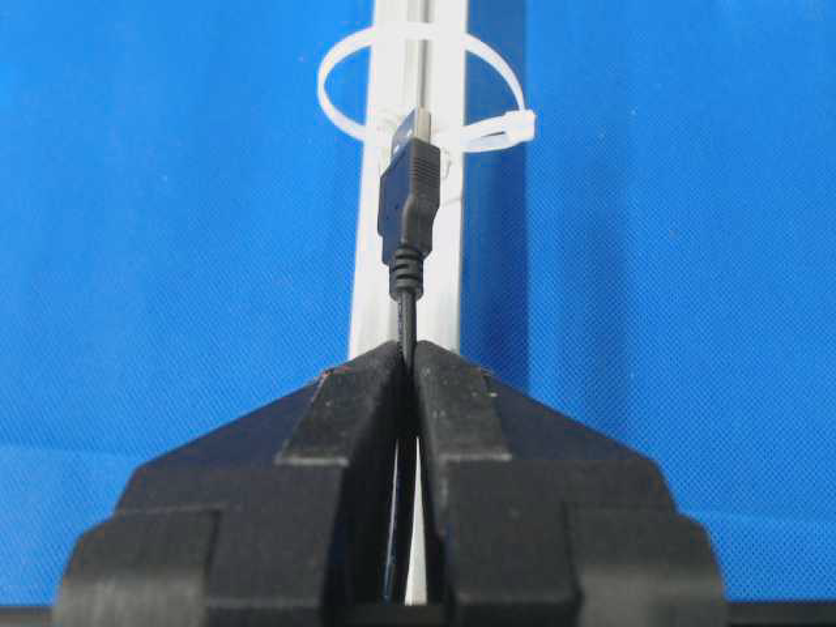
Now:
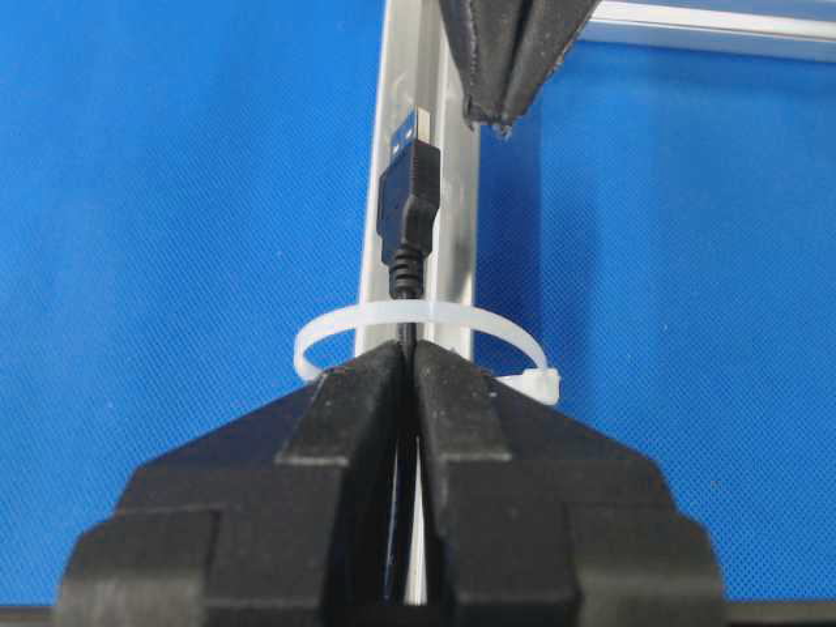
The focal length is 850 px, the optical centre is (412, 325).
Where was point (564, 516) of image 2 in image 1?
on the gripper
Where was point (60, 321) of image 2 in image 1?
[117, 118]
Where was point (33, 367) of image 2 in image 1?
[96, 153]
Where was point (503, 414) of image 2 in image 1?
on the gripper
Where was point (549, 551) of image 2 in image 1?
on the gripper
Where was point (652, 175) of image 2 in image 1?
out of view
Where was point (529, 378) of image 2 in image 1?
[507, 117]
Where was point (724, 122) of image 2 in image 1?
out of view
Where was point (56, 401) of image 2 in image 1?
[117, 179]
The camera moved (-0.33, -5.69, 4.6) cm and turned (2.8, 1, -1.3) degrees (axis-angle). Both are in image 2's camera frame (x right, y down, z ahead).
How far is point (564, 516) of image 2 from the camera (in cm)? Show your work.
In image 1: it moves with the camera, so can't triangulate
Estimated depth ≈ 8.3 cm
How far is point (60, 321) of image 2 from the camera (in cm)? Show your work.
In image 1: (117, 118)
Lens distortion: small
Corrected for the turn = (117, 118) rotated by (-2.8, -1, 1.3) degrees = (108, 154)
Parallax in y = 154 - 321 = -167 px
Pixels from centre = 154 - 325 = -171 px
Depth = (focal length × move down - pixels from centre × move ahead) / parallax = (850 × (-5.69) - (-171) × 4.6) / (-167) = (-4836.5 - (-786.6)) / (-167) = -4049.9 / (-167) = 24.3 cm
